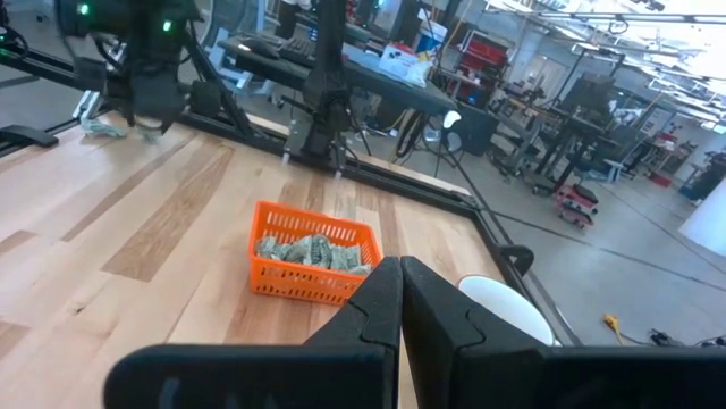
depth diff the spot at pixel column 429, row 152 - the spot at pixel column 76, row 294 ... 3.45 metres
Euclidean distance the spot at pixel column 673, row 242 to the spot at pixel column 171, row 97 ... 5.44 metres
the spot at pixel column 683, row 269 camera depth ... 3.77 metres
